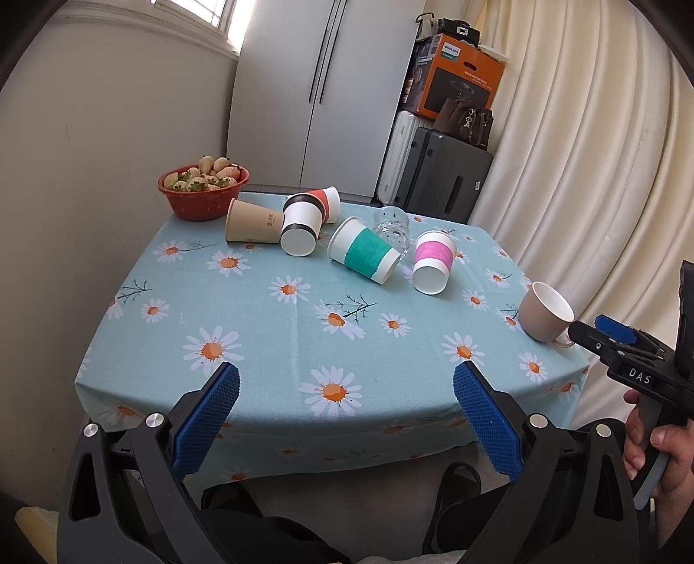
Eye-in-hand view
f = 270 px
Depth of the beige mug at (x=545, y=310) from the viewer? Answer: approx. 33.9 cm
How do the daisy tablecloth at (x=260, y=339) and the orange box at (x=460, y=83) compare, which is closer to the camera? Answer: the daisy tablecloth
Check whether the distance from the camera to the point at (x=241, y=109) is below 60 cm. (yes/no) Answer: no
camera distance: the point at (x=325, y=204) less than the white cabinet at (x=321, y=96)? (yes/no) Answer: yes
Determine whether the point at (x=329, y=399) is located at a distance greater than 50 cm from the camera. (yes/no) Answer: no
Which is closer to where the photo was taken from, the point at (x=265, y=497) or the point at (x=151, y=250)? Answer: the point at (x=151, y=250)
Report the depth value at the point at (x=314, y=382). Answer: approx. 25.5 cm
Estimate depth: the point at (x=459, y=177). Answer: approx. 121.9 cm
